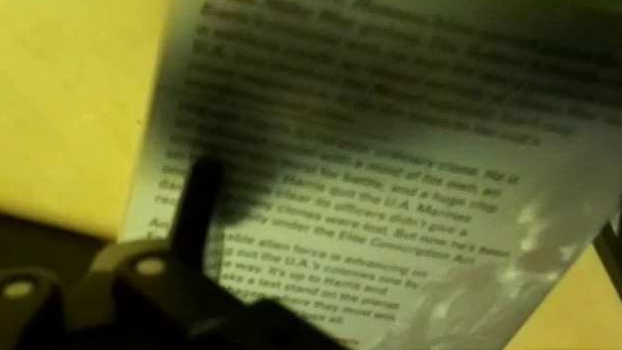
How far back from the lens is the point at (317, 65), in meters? 0.138 m
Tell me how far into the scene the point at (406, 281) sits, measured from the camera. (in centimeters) 17.9 cm
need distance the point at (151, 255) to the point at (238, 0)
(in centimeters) 4.6 cm
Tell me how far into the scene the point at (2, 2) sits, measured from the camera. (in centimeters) 15.5 cm
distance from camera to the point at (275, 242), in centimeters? 17.0 cm
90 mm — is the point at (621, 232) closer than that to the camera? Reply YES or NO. NO
